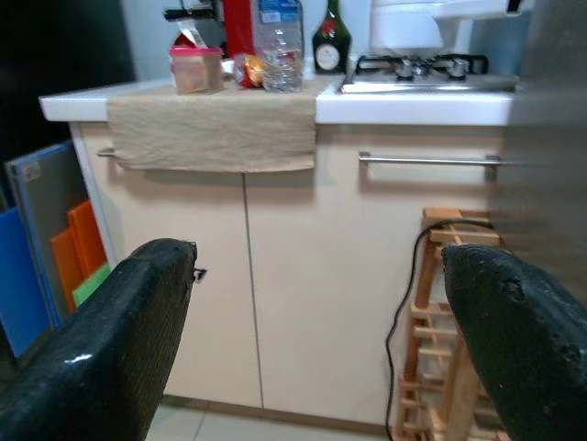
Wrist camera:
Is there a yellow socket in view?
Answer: no
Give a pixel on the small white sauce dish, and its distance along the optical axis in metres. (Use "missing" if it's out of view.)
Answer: missing
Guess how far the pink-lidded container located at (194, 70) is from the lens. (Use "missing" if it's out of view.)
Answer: Approximately 0.57m.
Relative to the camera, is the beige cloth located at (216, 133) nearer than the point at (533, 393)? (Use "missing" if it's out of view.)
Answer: no
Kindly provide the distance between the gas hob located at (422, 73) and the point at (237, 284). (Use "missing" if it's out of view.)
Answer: They're about 0.48m apart.
